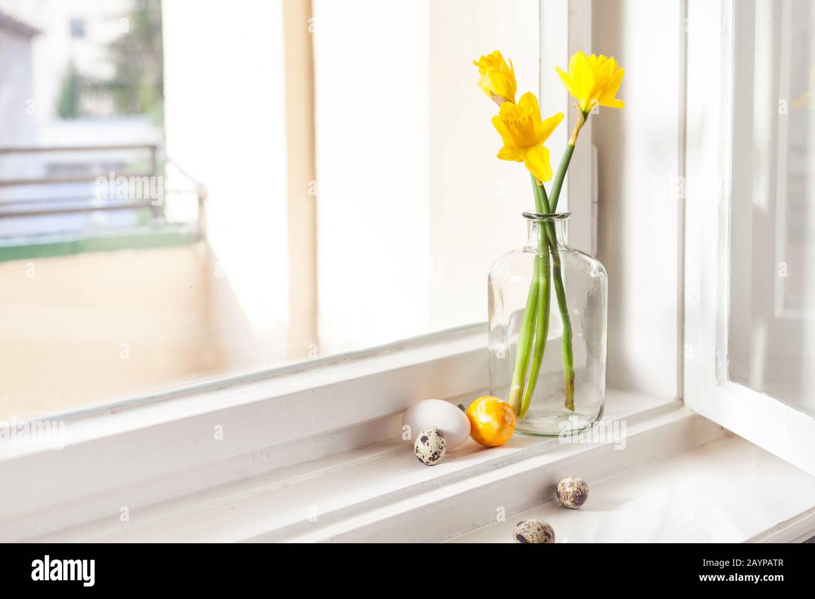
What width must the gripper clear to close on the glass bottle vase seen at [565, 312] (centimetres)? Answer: 10.2
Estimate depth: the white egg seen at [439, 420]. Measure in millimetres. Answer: 1023
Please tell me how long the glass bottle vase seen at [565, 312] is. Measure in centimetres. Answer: 19.4
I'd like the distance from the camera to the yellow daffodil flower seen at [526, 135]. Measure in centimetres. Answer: 99.6
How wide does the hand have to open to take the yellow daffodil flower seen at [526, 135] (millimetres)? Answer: 66
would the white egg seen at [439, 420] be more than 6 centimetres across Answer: no
